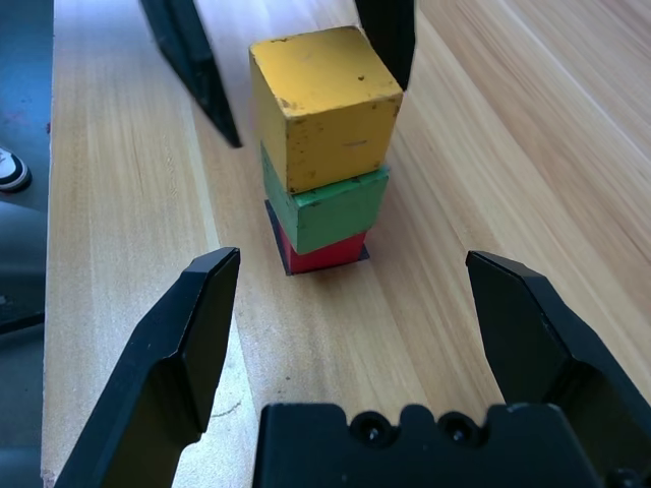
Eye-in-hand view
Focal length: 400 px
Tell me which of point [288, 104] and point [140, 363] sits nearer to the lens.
point [140, 363]
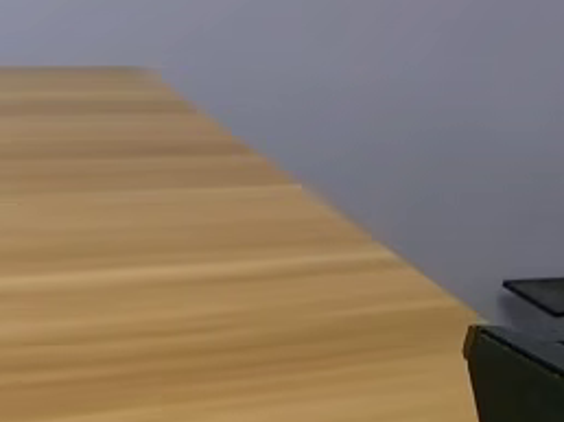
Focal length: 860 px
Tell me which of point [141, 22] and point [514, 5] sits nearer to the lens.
point [141, 22]
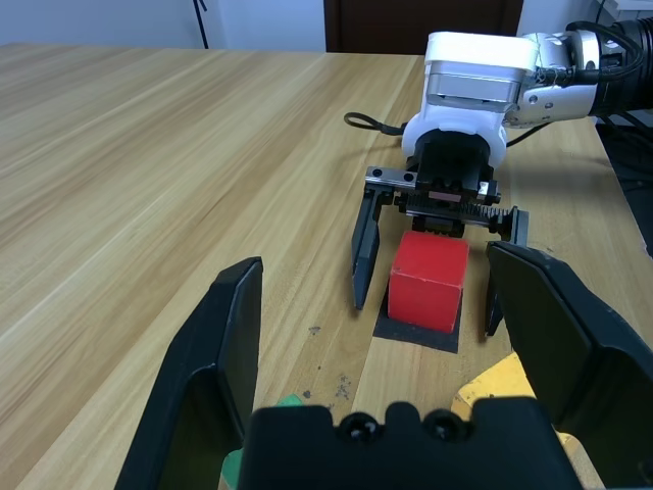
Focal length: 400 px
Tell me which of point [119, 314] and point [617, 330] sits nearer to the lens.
point [617, 330]
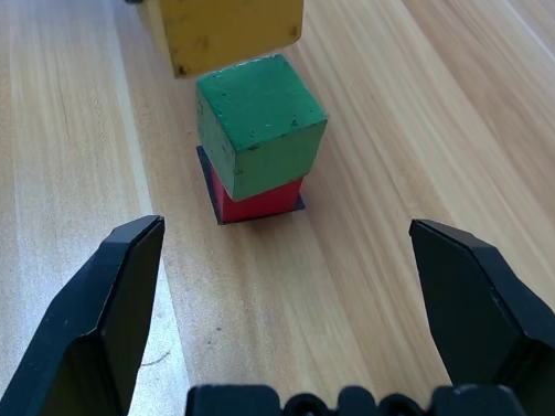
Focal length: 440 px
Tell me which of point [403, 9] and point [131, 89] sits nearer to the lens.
point [131, 89]
